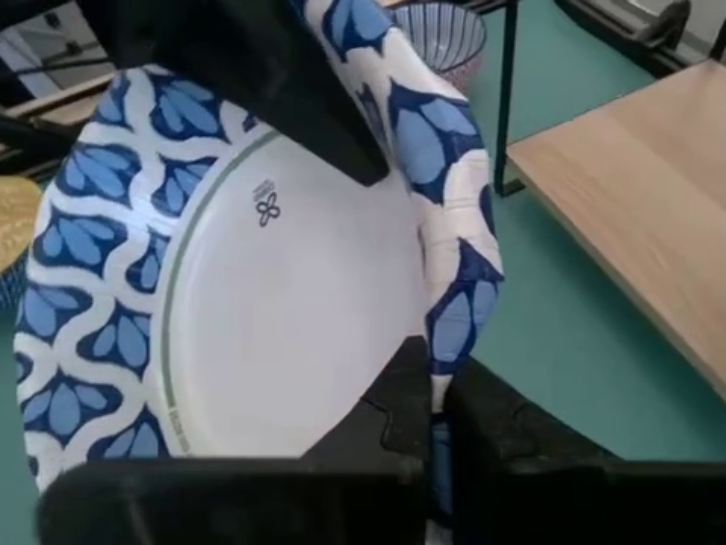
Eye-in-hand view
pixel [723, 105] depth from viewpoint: 346 mm
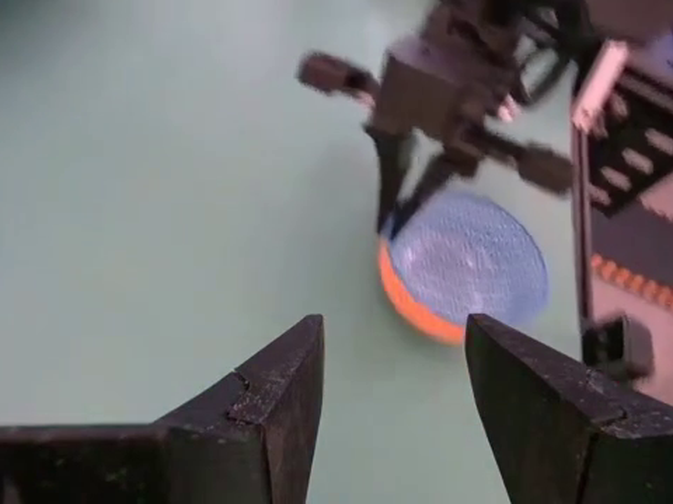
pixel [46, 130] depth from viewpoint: 333 mm
